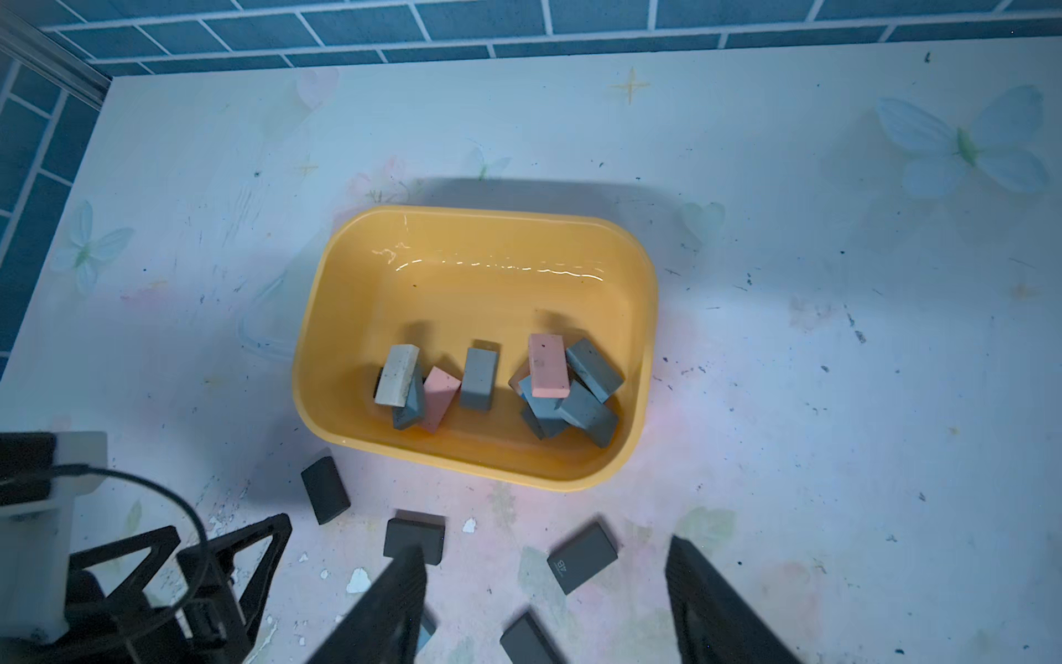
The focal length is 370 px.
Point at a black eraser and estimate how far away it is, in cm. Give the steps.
Location: (584, 556)
Edges: (555, 577), (608, 537)
Span in pixels = √((608 - 555)² + (577 - 537)²) = 66 px
Real span ≈ 4.6 cm
Depth = focal length × real span / span in pixels = 370 × 4.6 / 66 = 25.8 cm
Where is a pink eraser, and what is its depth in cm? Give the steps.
Location: (551, 385)
Edges: (546, 334), (551, 397)
Span in pixels = √((551 - 546)² + (397 - 334)²) = 63 px
Real span ≈ 4.5 cm
Depth = focal length × real span / span in pixels = 370 × 4.5 / 63 = 26.4 cm
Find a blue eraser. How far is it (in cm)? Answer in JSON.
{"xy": [592, 367], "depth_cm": 27.3}
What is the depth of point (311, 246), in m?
0.373
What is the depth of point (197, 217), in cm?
41.1
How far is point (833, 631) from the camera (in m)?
0.237
